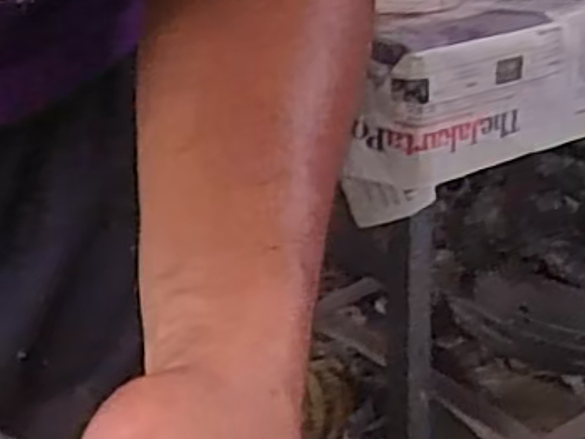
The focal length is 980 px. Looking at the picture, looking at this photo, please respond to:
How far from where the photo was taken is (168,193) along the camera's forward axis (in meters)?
0.338

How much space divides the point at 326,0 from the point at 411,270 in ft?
1.452

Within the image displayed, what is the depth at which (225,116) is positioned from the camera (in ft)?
1.147

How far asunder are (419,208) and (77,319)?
342 mm

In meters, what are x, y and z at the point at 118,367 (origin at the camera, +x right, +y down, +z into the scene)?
(-0.093, 0.079, 0.530)

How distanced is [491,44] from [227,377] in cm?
58.0

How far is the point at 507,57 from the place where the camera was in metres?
0.785

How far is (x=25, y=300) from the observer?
0.518 metres

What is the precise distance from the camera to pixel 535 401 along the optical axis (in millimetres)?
1509

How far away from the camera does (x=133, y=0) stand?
1.634ft

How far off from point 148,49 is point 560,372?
1.235 metres

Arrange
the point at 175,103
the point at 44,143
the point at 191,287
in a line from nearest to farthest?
the point at 191,287 < the point at 175,103 < the point at 44,143

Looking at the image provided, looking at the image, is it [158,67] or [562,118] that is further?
[562,118]

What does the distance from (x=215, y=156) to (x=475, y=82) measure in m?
0.468

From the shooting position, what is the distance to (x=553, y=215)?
4.881ft

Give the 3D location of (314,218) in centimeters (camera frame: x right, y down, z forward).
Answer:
(0.7, 0.0, 33.2)

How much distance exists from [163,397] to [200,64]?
0.156 meters

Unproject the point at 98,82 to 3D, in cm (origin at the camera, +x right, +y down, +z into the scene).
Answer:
(-9.9, -6.9, 49.8)

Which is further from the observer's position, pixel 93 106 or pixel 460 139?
pixel 460 139

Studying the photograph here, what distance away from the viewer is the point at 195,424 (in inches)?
9.52

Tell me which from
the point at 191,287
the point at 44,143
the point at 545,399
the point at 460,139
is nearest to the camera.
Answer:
the point at 191,287

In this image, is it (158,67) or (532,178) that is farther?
(532,178)

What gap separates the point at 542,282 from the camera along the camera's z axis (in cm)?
146.0
